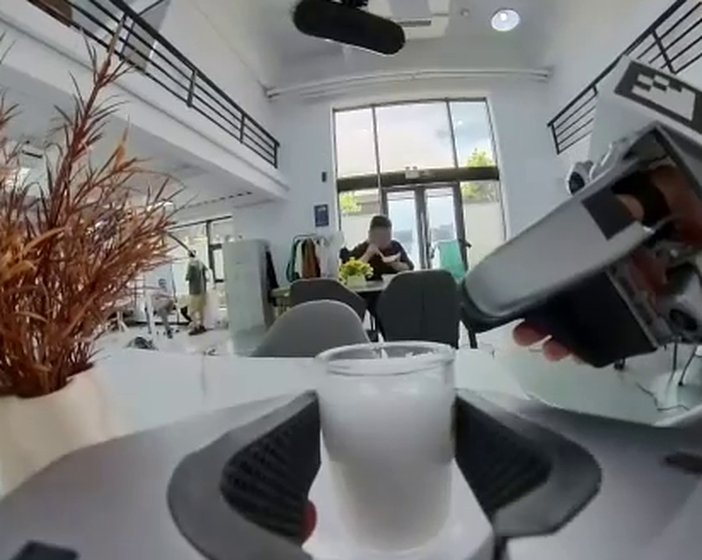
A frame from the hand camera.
- Find the depth of the cup at pixel (384, 433). Measure in meters.
= 0.07
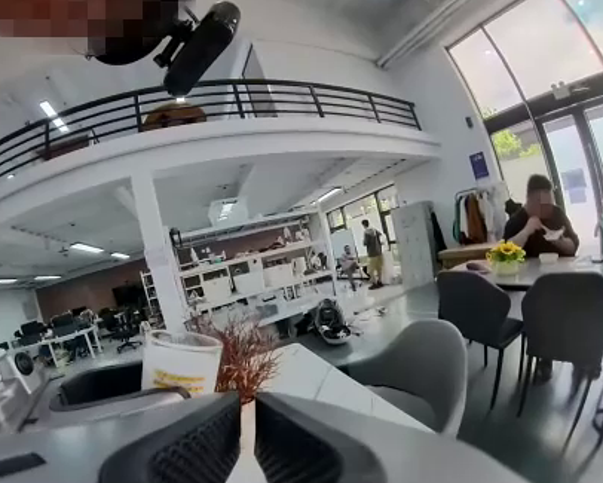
- Find the depth of the spot at (403, 176). Measure in meters.
= 5.52
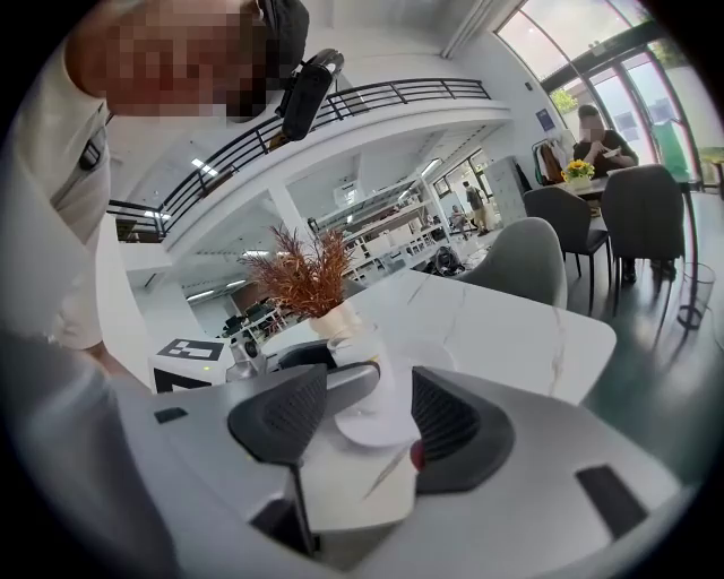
- Find the depth of the spot at (487, 275). Measure in meters.
= 0.60
